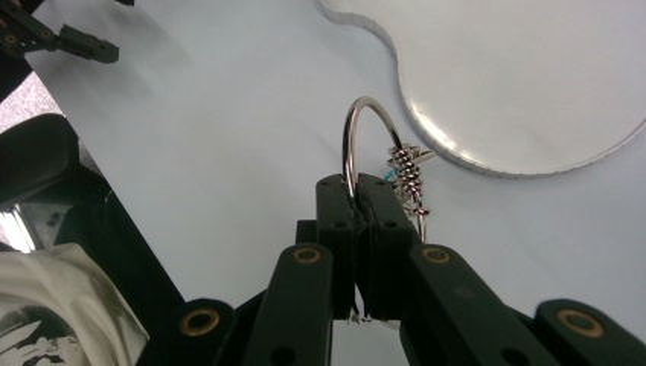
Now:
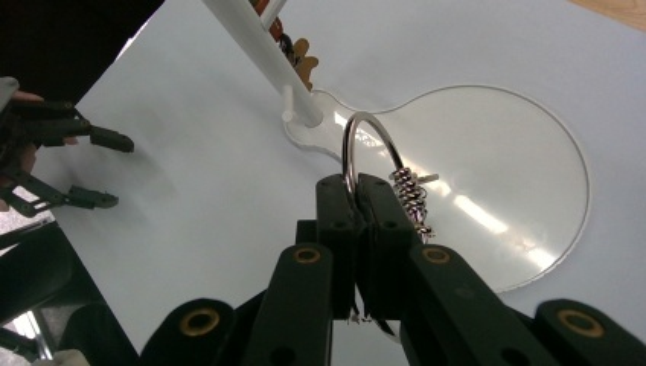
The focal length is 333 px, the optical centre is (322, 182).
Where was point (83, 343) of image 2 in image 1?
[79, 235]
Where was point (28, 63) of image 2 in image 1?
out of view
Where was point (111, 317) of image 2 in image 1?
[110, 212]
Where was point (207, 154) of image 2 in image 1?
[225, 24]
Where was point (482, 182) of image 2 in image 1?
[546, 54]
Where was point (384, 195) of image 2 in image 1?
on the gripper
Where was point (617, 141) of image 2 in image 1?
out of view
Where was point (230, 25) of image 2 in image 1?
out of view
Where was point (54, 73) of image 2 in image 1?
out of view
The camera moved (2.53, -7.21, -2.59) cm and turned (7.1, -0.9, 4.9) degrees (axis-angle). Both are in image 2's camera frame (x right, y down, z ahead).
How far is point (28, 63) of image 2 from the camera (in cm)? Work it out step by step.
Same point in image 1: out of view, so can't triangulate
Depth ≈ 102.7 cm
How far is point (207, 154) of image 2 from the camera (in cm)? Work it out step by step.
Same point in image 1: (225, 24)
Lens distortion: small
With the camera's turn undone = (225, 24) rotated by (-7.1, 0.9, -4.9) degrees = (224, 81)
Parallax in y = 81 - 154 = -73 px
Pixels from centre = 81 - 182 = -101 px
Depth = (focal length * move down - pixels from centre * move ahead) / parallax = (333 * (-7.21) - (-101) * (-2.59)) / (-73) = (-2400.93 - 261.59) / (-73) = -2662.52 / (-73) = 36.5 cm
